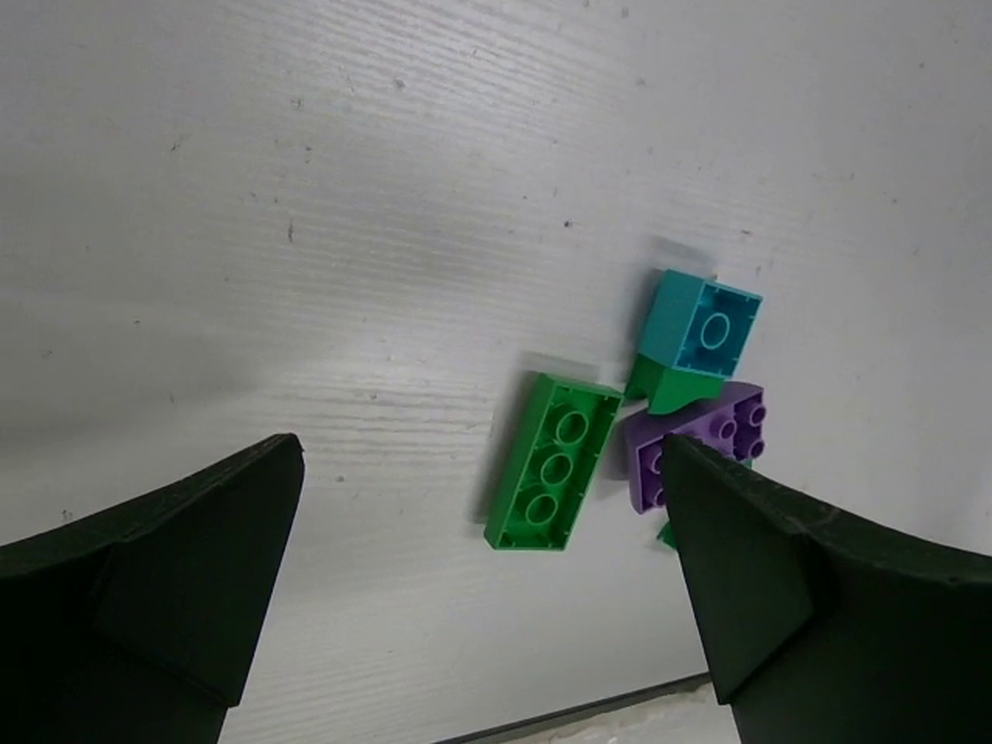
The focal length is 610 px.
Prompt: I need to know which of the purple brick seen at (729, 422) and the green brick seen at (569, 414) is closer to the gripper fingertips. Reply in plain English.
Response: The green brick sits closer.

